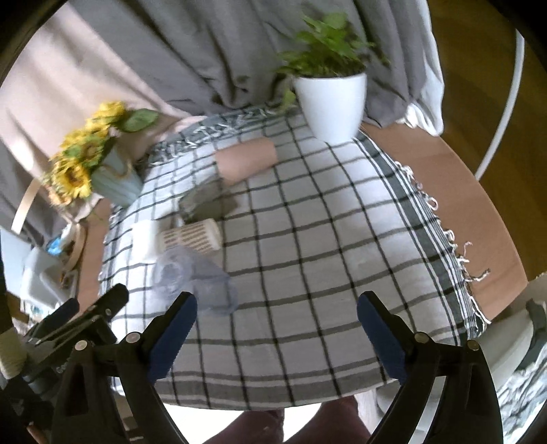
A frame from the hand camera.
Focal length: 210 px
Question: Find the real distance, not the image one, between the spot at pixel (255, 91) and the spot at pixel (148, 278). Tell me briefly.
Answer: My estimate is 47.2 centimeters.

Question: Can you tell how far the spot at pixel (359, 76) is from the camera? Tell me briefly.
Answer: Around 26.0 centimeters.

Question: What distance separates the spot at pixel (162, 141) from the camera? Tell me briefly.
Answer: 49.0 centimeters or so.

